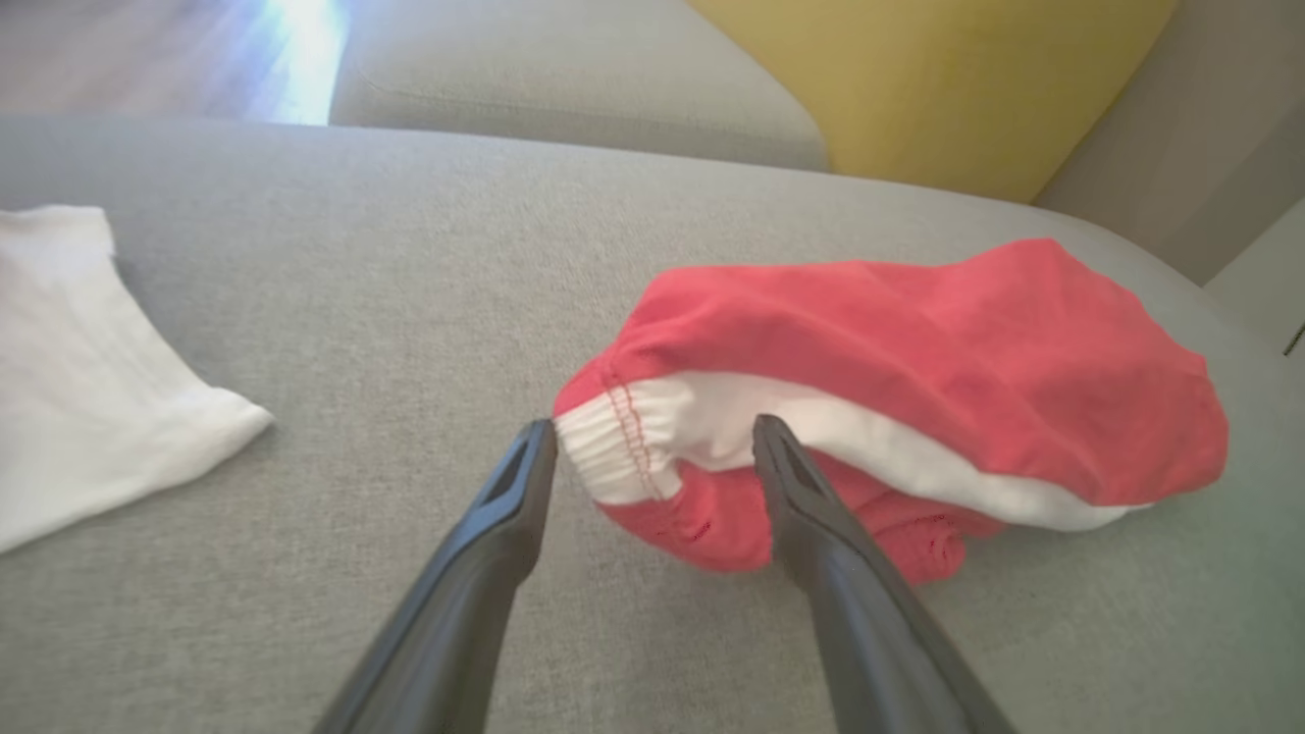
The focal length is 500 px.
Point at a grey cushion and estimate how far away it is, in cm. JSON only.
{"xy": [591, 72], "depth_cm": 51.5}
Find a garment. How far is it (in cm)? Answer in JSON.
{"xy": [990, 396], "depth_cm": 14.5}
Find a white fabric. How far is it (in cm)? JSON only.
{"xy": [115, 424], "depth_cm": 13.0}
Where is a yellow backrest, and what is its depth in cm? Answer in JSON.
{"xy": [953, 90], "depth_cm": 54.8}
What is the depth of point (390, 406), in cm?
16.5
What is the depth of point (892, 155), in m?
0.613
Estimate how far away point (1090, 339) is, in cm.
19.7
